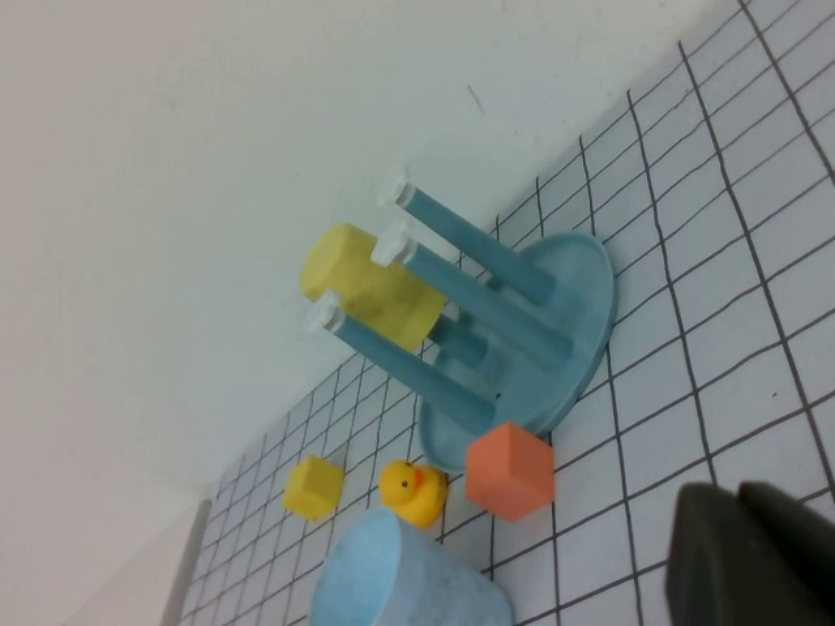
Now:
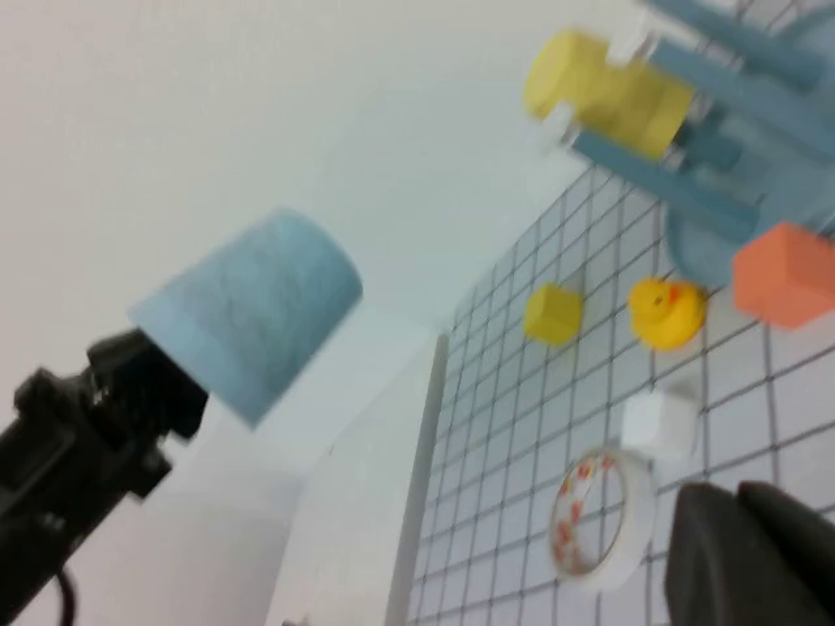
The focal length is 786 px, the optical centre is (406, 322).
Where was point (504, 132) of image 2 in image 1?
[286, 305]
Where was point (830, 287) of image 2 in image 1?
[545, 484]
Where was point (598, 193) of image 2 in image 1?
[367, 372]
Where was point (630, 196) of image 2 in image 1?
[393, 379]
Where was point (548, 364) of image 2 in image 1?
[304, 539]
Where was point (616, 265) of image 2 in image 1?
[377, 443]
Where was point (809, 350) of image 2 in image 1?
[527, 541]
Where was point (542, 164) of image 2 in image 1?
[319, 340]
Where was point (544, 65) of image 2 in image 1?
[319, 254]
